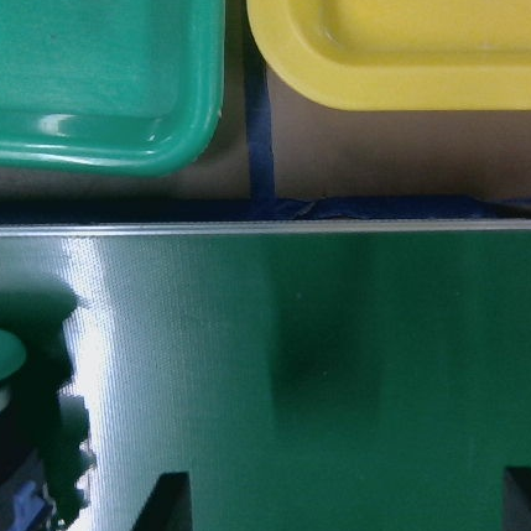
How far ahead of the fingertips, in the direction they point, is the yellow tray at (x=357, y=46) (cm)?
7.0 cm.
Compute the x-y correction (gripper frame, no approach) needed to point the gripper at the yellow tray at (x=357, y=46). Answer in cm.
Right by 0.9 cm, then up by 13.8 cm.
